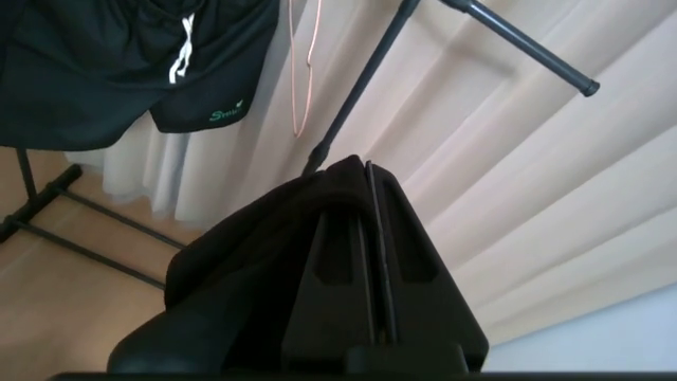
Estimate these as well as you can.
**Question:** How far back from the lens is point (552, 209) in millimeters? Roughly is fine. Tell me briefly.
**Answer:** Measured from the camera, point (552, 209) is 905 mm away.

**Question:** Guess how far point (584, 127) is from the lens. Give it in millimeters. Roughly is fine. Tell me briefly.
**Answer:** Looking through the camera, point (584, 127) is about 744 mm away.

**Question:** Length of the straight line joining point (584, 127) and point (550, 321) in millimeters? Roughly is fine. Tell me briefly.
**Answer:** Going straight from point (584, 127) to point (550, 321) covers 781 mm.

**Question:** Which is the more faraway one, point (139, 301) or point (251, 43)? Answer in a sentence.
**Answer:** Measured from the camera, the farther of point (139, 301) and point (251, 43) is point (139, 301).

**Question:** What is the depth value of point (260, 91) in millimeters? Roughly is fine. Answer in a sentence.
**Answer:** From where the picture was taken, point (260, 91) is about 900 mm away.

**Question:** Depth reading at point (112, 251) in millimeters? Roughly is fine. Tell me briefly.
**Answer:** Along the camera's viewing axis, point (112, 251) is 1217 mm out.

